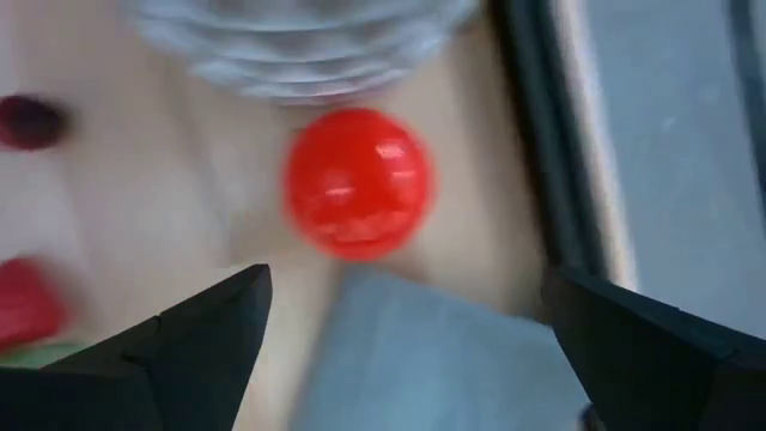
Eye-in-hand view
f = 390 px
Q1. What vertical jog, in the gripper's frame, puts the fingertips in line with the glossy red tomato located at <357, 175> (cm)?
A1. up 2.3 cm

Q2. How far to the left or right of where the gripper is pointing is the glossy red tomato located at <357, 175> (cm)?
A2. left 1.9 cm

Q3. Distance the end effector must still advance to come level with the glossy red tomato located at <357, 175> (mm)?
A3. 26 mm

